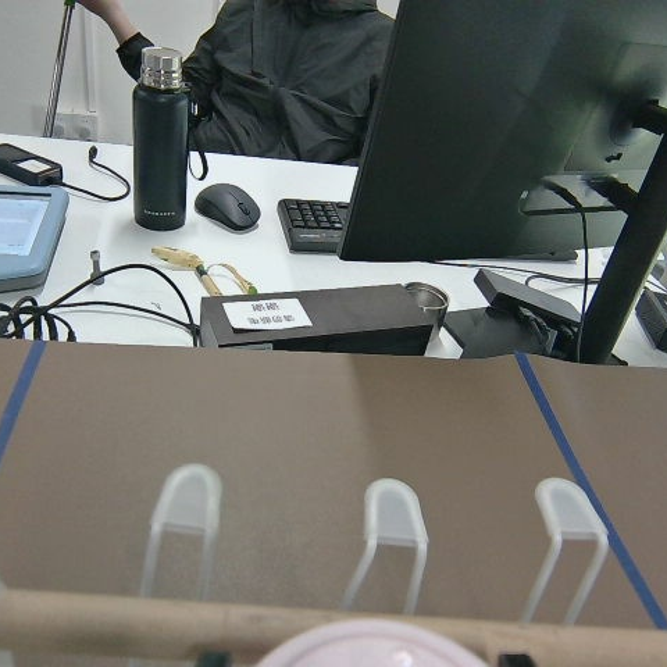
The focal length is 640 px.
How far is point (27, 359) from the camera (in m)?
0.479
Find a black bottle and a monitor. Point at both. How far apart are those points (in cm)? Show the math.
Black bottle: at (160, 93), depth ≈ 78.0 cm
Monitor: at (509, 96), depth ≈ 54.0 cm
Gap in the image plane ≈ 36.0 cm
Depth gap = 78.0 - 54.0 = 24.0 cm
Total distance = √(gap in the image plane² + depth gap²) = √(36.0² + 24.0²) = 43.3 cm
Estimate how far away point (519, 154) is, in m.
0.584
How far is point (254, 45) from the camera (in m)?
1.391
